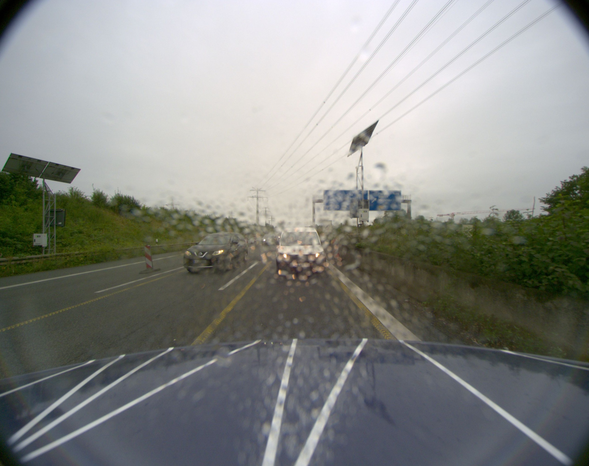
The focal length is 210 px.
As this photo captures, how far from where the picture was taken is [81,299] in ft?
19.0

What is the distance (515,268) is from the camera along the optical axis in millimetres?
2461

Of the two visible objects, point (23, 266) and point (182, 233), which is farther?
point (182, 233)

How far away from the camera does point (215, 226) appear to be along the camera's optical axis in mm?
50887

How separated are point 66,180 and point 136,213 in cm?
1823

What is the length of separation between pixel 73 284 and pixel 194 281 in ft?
14.5

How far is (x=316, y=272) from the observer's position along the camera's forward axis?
273 inches

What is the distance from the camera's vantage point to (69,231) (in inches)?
640

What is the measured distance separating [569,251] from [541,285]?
1.36ft

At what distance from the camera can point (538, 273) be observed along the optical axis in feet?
7.84

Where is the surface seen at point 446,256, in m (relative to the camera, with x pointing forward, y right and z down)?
(3.79, 2.76, 0.38)

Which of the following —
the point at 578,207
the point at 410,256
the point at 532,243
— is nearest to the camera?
the point at 532,243

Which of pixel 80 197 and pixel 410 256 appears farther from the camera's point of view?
pixel 80 197

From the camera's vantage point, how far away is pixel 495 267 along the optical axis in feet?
8.45

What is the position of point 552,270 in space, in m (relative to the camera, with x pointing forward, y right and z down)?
(2.29, 2.85, 0.39)

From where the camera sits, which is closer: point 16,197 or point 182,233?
point 16,197

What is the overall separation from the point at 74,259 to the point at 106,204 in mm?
18551

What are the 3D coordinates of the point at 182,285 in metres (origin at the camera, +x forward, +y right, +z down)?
(6.98, -3.82, 1.69)

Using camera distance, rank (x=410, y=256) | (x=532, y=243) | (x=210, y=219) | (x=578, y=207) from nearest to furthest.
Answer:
(x=532, y=243)
(x=410, y=256)
(x=578, y=207)
(x=210, y=219)

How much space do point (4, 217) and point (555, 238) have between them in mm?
26718

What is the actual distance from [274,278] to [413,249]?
4612 mm

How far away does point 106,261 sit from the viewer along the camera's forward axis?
1364 cm

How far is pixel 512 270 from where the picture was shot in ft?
7.97
